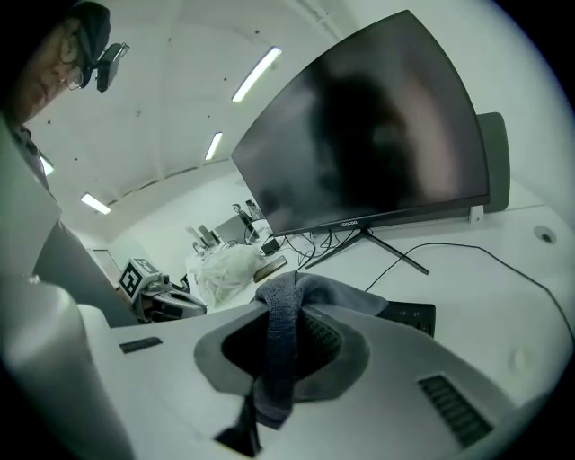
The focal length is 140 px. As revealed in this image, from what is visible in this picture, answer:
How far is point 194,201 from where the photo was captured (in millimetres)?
3474

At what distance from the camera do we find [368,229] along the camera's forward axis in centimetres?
40.0

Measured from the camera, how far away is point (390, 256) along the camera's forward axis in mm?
286

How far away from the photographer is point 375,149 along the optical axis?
204 millimetres

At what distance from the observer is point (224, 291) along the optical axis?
0.50 metres

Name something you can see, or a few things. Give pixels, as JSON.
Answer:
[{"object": "cloth", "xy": [279, 358]}]

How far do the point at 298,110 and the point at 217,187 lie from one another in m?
4.44

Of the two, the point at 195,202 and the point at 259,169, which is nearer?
the point at 259,169

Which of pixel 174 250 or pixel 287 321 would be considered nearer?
pixel 287 321

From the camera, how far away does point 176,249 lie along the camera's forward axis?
2.98 meters

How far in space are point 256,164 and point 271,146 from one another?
3.61 inches

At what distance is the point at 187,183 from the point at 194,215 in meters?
1.05

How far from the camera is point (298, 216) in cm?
41.7

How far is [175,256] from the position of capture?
2.92 m

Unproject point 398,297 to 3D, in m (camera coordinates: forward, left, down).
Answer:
(0.198, -0.209, 0.123)

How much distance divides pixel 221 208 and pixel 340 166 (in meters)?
4.19

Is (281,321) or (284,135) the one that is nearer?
(281,321)

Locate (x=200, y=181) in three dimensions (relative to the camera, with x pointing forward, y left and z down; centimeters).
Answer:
(365.9, 268.2, -156.6)
